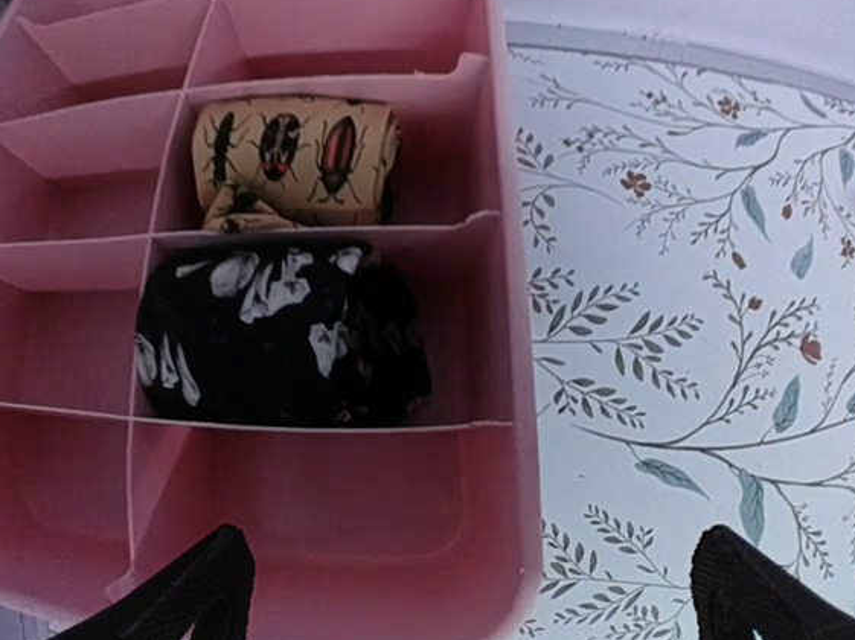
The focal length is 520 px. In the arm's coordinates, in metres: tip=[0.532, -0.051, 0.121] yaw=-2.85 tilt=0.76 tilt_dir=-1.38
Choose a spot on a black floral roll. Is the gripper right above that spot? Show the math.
Black floral roll: pixel (264, 336)
Going straight down, the gripper lands at: (448, 512)
Offset right in the image: about -0.054 m
Offset up in the image: about 0.053 m
Image right, in the arm's axes = (cos(yaw), sin(yaw)) = (cos(-2.85), sin(-2.85)) = (-0.958, -0.287)
Image up, in the arm's axes = (-sin(yaw), cos(yaw)) = (0.287, -0.958)
Move = offset right * image right + offset up * image up = -0.054 * (-0.958, -0.287) + 0.053 * (0.287, -0.958) = (0.067, -0.035) m
Target = tip + move = (0.532, -0.051) + (0.067, -0.035) = (0.599, -0.086) m
Distance to move = sqrt(0.067^2 + (-0.035)^2) = 0.076 m
Lined up (within 0.02 m)? 0.076 >= 0.02, so no
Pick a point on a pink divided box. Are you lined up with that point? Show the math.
Pink divided box: pixel (395, 535)
Going straight down, the gripper lands at: (448, 512)
Offset right in the image: about -0.022 m
Offset up in the image: about -0.010 m
Image right, in the arm's axes = (cos(yaw), sin(yaw)) = (cos(-2.85), sin(-2.85)) = (-0.958, -0.287)
Image up, in the arm's axes = (-sin(yaw), cos(yaw)) = (0.287, -0.958)
Move = offset right * image right + offset up * image up = -0.022 * (-0.958, -0.287) + (-0.010) * (0.287, -0.958) = (0.018, 0.016) m
Target = tip + move = (0.532, -0.051) + (0.018, 0.016) = (0.550, -0.035) m
Distance to move = sqrt(0.018^2 + 0.016^2) = 0.024 m
Lined up (within 0.02 m)? 0.024 >= 0.02, so no
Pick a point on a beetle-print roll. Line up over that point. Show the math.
Beetle-print roll: pixel (281, 162)
Going straight down, the gripper lands at: (448, 512)
Offset right in the image: about -0.058 m
Offset up in the image: about 0.111 m
Image right, in the arm's axes = (cos(yaw), sin(yaw)) = (cos(-2.85), sin(-2.85)) = (-0.958, -0.287)
Image up, in the arm's axes = (-sin(yaw), cos(yaw)) = (0.287, -0.958)
Move = offset right * image right + offset up * image up = -0.058 * (-0.958, -0.287) + 0.111 * (0.287, -0.958) = (0.087, -0.090) m
Target = tip + move = (0.532, -0.051) + (0.087, -0.090) = (0.619, -0.141) m
Distance to move = sqrt(0.087^2 + (-0.090)^2) = 0.125 m
Lined up already (within 0.02 m)? 0.125 >= 0.02, so no
